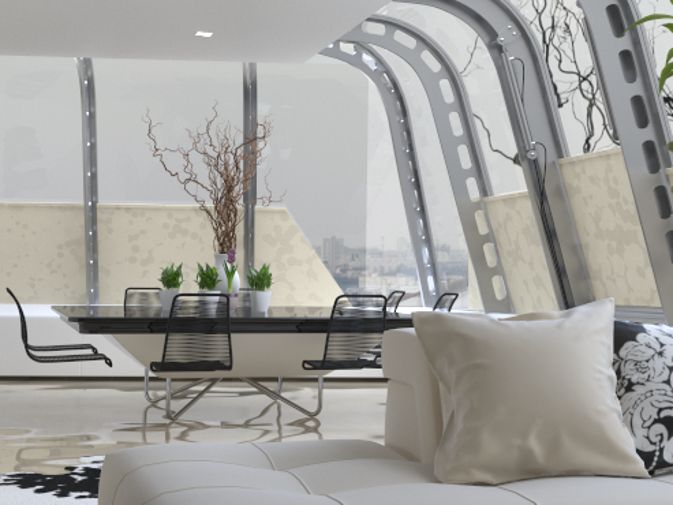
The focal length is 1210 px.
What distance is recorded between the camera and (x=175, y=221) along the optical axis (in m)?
12.2

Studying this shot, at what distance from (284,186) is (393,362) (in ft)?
27.2

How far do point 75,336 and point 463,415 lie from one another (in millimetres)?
9063

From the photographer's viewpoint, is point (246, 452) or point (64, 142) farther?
point (64, 142)

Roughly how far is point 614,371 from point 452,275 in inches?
333

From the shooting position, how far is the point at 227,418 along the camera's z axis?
8.86m

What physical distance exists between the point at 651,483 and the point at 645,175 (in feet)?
15.2

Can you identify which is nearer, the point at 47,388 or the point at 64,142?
the point at 47,388

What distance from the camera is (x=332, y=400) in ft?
33.4

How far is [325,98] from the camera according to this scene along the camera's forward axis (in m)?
11.9

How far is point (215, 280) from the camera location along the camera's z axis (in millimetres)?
8977

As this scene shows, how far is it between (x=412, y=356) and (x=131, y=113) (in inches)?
340

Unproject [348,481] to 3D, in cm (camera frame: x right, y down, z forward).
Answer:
(3, 61, 326)

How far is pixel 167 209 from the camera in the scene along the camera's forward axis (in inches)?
478

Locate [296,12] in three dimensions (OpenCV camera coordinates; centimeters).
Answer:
(-28, -171, 862)

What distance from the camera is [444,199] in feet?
38.1

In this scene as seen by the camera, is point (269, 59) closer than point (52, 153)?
Yes

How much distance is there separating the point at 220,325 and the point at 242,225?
440 centimetres

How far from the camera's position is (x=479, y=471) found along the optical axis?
3.24m

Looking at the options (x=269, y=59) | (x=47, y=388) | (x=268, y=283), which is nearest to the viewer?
(x=268, y=283)

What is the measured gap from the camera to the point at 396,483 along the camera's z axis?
3216 mm

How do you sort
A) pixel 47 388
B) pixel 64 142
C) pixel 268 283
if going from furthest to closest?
pixel 64 142
pixel 47 388
pixel 268 283

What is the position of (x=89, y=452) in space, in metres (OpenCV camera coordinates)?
(-1.41, 1.14, 7.13)
